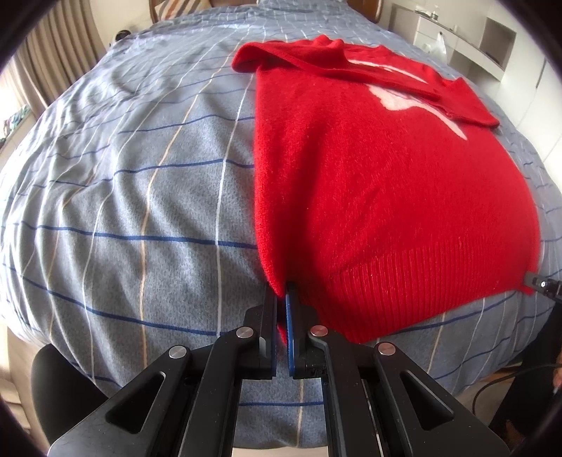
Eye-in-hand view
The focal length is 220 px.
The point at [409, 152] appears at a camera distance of 12 cm.
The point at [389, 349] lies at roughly 6 cm from the camera.
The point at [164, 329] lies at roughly 10 cm from the camera.
